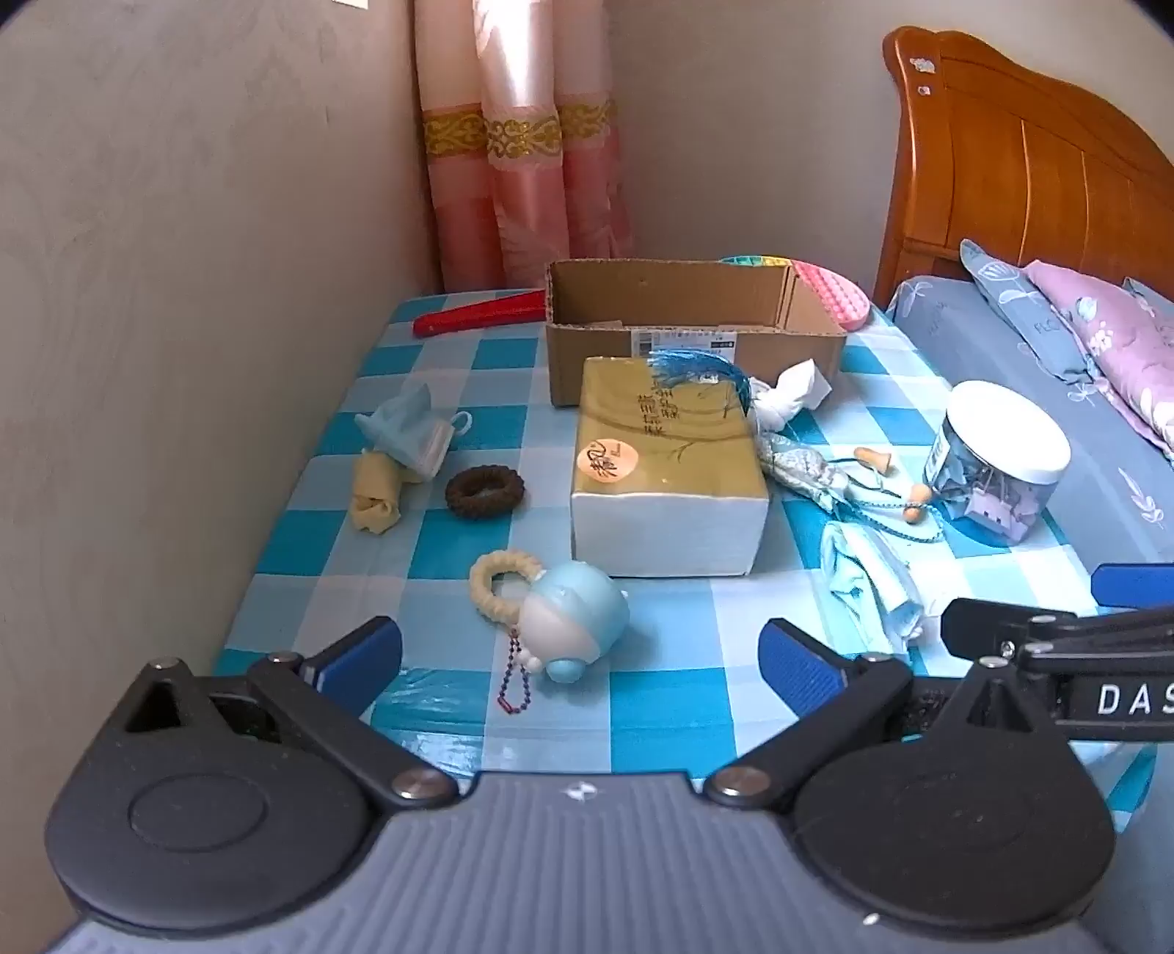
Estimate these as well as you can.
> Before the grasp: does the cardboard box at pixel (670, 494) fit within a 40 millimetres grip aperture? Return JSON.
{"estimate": false}
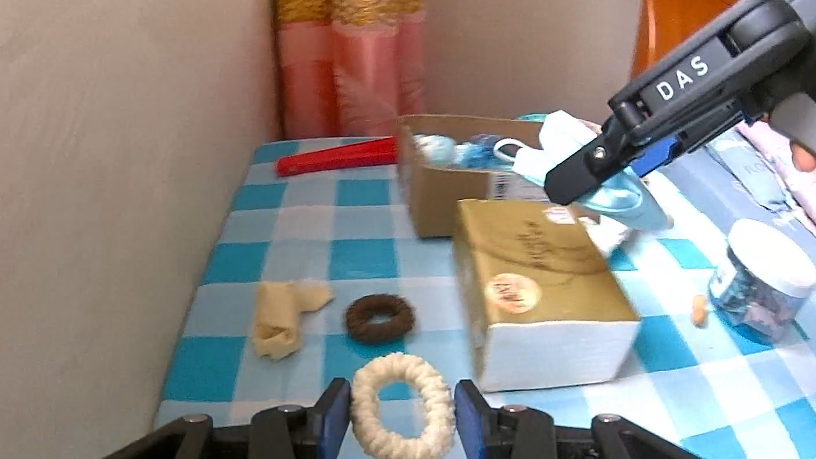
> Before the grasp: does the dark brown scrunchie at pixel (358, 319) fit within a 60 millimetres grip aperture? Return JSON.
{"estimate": true}
